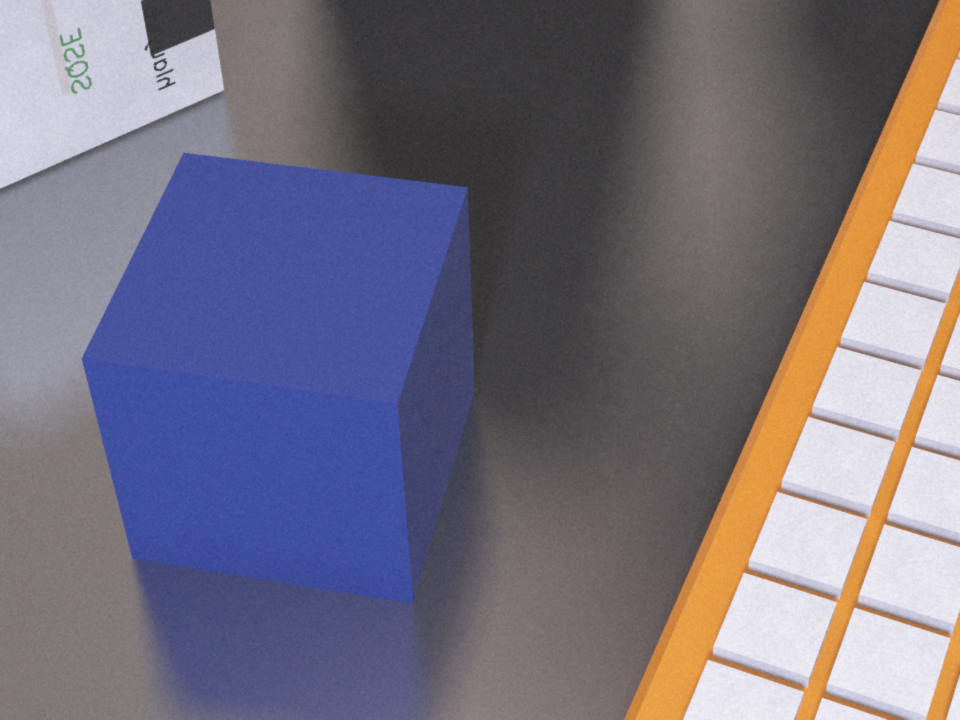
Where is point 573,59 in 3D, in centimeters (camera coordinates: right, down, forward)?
(2.2, -7.1, 43.9)

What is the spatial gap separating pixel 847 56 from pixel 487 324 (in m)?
0.122

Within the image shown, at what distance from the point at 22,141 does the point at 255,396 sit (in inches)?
5.35

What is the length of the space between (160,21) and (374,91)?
0.052 m

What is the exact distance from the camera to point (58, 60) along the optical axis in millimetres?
399

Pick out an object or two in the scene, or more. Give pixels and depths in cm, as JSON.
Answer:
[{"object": "block", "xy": [289, 374], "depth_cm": 29.8}]

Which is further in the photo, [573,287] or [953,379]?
[573,287]

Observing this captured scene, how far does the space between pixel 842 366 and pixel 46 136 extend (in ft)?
0.596

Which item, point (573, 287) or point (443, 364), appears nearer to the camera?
point (443, 364)

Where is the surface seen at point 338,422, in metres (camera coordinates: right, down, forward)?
(-0.023, 0.010, 0.299)

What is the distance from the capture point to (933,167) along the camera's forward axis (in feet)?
1.269

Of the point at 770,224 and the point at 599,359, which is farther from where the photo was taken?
the point at 770,224

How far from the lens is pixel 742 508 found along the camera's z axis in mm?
326

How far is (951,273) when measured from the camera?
362 millimetres

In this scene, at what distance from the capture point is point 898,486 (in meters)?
0.325

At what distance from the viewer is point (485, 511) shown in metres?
0.345

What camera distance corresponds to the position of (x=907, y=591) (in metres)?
0.309

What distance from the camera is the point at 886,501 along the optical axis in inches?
12.85
